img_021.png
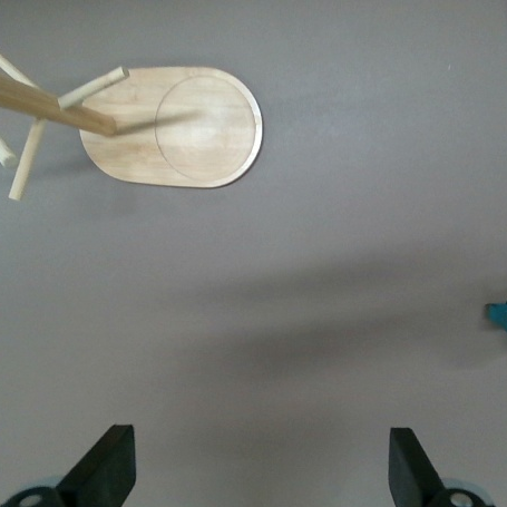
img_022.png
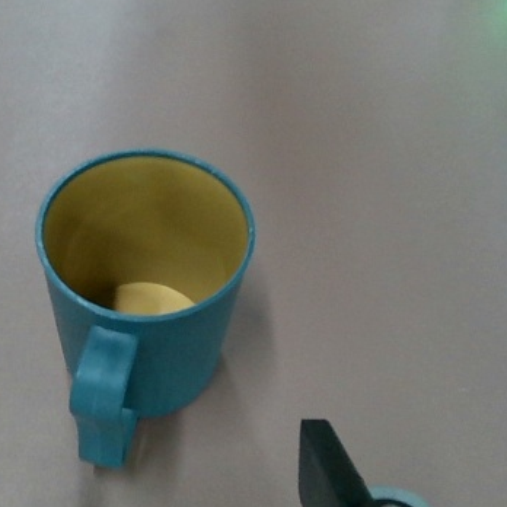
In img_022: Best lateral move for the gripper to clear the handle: right.
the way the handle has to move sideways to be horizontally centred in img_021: left.
